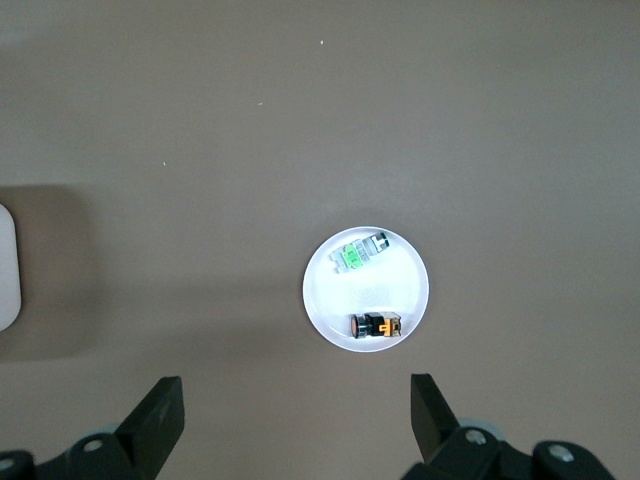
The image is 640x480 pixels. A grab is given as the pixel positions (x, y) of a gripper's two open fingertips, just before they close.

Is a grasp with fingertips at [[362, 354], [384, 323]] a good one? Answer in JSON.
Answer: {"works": false, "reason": "finger_hits_object"}

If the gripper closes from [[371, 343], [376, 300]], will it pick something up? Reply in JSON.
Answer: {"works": true}

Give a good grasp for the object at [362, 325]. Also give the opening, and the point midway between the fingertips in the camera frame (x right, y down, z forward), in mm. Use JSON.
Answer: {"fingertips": [[374, 305], [374, 339]], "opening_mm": 51, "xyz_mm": [77, 120, 572]}

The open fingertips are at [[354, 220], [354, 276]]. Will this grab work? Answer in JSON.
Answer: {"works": true}

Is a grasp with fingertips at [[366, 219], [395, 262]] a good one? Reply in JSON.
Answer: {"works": false, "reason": "off_balance"}

